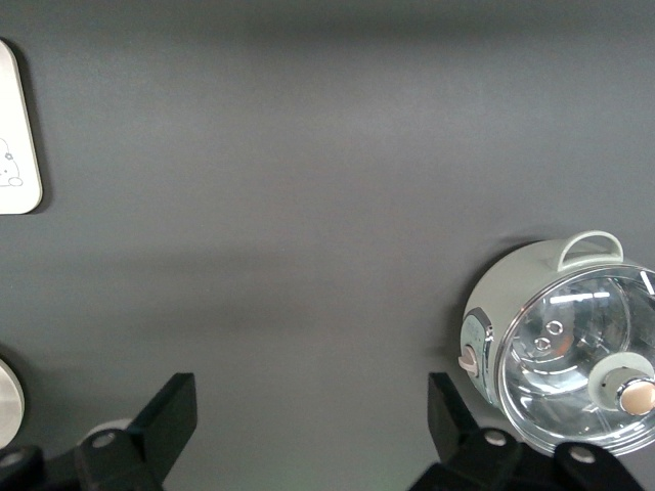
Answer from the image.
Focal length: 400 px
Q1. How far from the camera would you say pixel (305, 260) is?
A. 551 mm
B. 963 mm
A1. A

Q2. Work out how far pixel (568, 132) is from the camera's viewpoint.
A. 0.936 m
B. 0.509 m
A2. B

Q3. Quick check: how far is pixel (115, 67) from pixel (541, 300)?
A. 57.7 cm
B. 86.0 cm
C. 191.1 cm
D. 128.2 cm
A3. A

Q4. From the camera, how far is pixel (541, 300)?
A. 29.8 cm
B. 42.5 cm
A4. B

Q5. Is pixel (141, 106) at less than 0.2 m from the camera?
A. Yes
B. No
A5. B

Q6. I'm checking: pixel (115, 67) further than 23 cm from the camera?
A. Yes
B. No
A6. A

